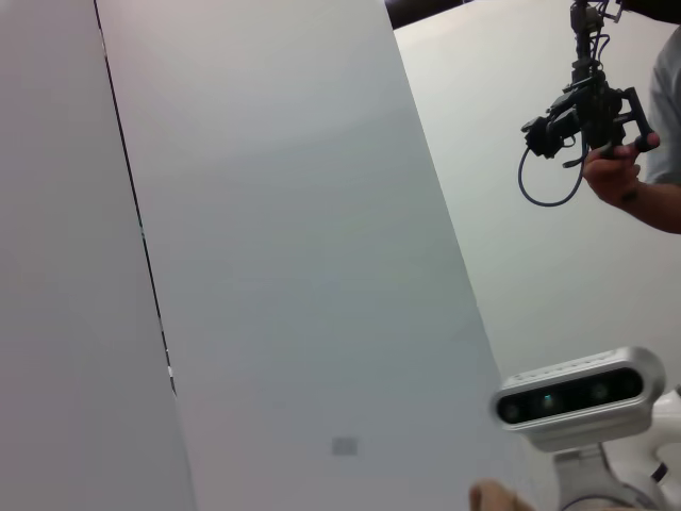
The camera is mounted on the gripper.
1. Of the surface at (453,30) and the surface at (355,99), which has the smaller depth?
The surface at (355,99)
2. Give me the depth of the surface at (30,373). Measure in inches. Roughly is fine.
23 inches
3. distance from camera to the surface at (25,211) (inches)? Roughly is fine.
26 inches
